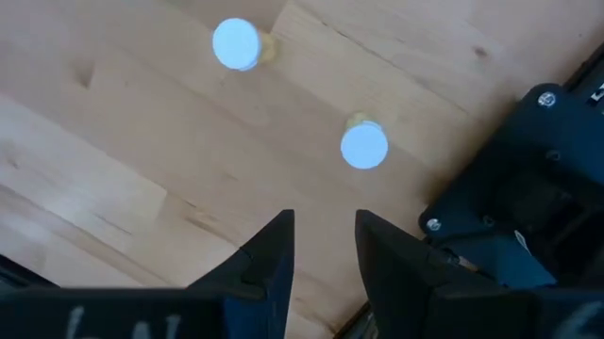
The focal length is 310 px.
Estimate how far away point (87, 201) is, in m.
0.300
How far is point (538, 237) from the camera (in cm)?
17.2
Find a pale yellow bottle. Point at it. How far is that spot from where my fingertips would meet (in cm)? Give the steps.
Where the fingertips would meet: at (329, 221), depth ~ 10.9 cm
Pale yellow bottle: at (243, 45), depth ~ 16.8 cm
Ahead = object depth - fingertip depth = 16.8 - 10.9 = 5.9 cm
Right of the fingertips ~ -4.1 cm
Down from the fingertips ~ -8.6 cm
Total distance = sqrt(ahead**2 + right**2 + down**2) = sqrt(5.9**2 + (-4.1)**2 + (-8.6)**2) = 11.2 cm
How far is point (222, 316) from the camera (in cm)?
3.5
